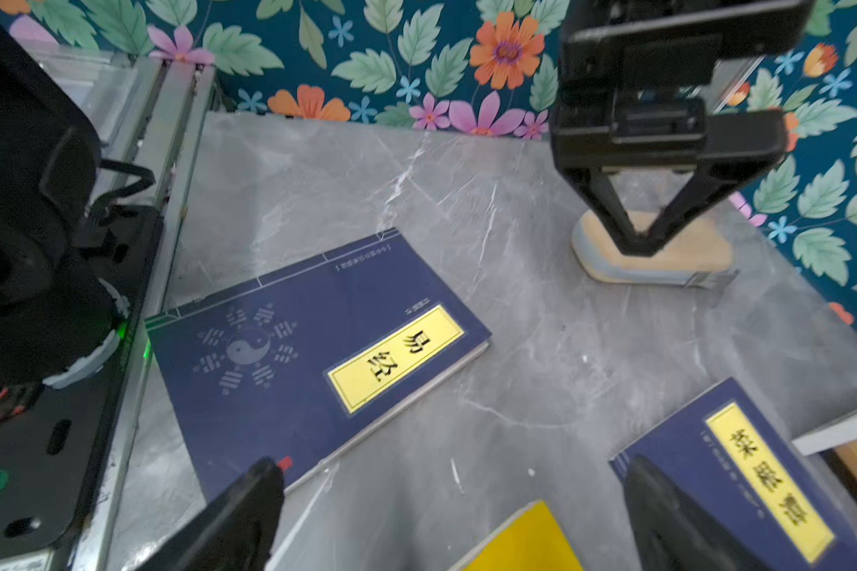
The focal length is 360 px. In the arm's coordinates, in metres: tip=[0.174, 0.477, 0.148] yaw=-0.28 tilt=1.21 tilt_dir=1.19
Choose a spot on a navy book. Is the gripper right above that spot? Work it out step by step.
Navy book: pixel (301, 355)
Spot straight below the gripper: (379, 542)
Offset right in the image ≈ -0.064 m
Offset up in the image ≈ 0.093 m
Image right, in the arm's axes = (cos(yaw), sin(yaw)) = (cos(-0.28), sin(-0.28)) = (0.961, -0.276)
Image up, in the arm's axes = (-sin(yaw), cos(yaw)) = (0.276, 0.961)
Move = offset right × image right + offset up × image up = -0.064 × (0.961, -0.276) + 0.093 × (0.276, 0.961) = (-0.036, 0.107) m
Target = tip + move = (0.174, 0.477) + (-0.036, 0.107) = (0.138, 0.584) m
Distance to move = √((-0.036)² + 0.107²) = 0.113 m
Lined up (within 0.02 m)? 0.113 ≥ 0.02, so no
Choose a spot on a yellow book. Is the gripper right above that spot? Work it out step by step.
Yellow book: pixel (523, 564)
Spot straight below the gripper: (379, 542)
Offset right in the image ≈ 0.072 m
Offset up in the image ≈ -0.009 m
Image right, in the arm's axes = (cos(yaw), sin(yaw)) = (cos(-0.28), sin(-0.28)) = (0.961, -0.276)
Image up, in the arm's axes = (-sin(yaw), cos(yaw)) = (0.276, 0.961)
Move = offset right × image right + offset up × image up = 0.072 × (0.961, -0.276) + (-0.009) × (0.276, 0.961) = (0.067, -0.029) m
Target = tip + move = (0.174, 0.477) + (0.067, -0.029) = (0.241, 0.448) m
Distance to move = √(0.067² + (-0.029)²) = 0.073 m
Lined up (within 0.02 m)? 0.073 ≥ 0.02, so no
